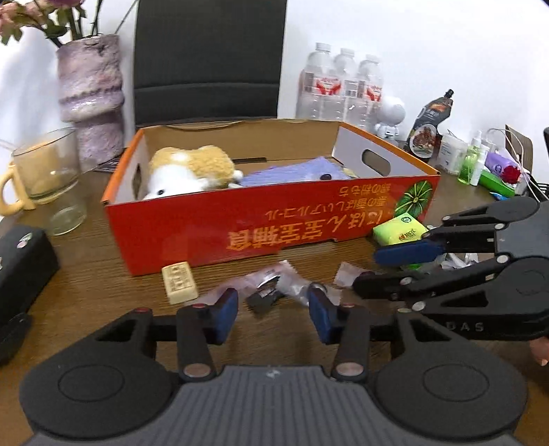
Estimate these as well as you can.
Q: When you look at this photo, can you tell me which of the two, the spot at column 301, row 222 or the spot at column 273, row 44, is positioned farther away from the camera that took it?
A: the spot at column 273, row 44
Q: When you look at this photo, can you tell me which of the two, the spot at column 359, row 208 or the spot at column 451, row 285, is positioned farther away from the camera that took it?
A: the spot at column 359, row 208
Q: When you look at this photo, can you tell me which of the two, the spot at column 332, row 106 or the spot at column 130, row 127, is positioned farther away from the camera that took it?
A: the spot at column 332, row 106
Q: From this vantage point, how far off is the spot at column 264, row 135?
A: approx. 39 cm
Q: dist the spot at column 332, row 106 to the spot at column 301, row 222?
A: approx. 42 cm
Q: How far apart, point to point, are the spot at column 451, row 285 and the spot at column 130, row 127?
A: approx. 55 cm
